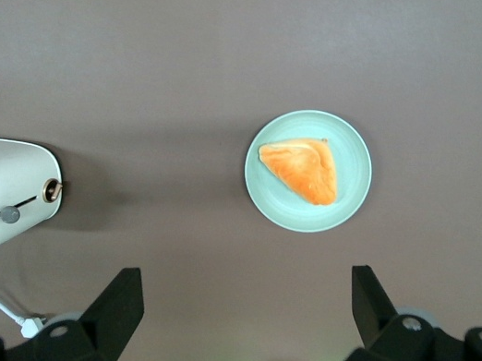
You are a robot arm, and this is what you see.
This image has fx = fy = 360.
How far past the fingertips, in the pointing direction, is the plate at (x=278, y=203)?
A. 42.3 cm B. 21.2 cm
A
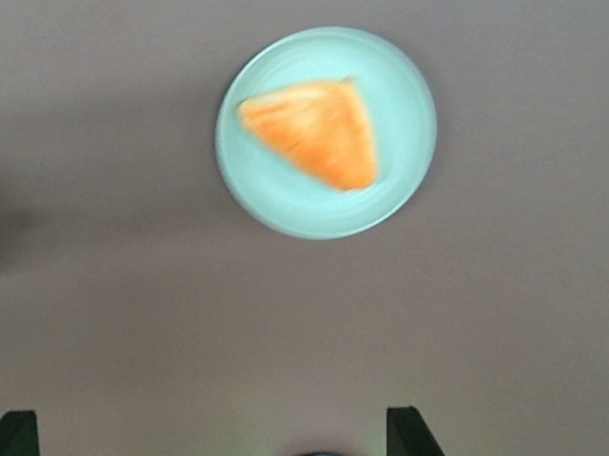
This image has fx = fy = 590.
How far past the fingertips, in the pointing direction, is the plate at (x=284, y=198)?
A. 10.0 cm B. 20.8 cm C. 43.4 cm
C
